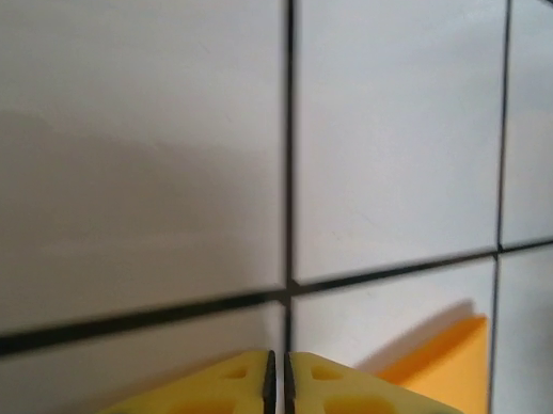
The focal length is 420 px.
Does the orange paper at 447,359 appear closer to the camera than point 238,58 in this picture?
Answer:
No
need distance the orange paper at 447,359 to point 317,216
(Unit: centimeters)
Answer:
It comes to 6.9 centimetres.
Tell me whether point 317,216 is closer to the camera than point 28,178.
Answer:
No
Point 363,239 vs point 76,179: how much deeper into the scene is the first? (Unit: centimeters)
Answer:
Around 4.3 centimetres deeper.
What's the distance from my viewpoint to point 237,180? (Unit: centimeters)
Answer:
Looks like 8.8 centimetres.
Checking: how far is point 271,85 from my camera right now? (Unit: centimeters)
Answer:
I'd say 9.2 centimetres.
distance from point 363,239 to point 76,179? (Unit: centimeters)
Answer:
Close to 7.2 centimetres.
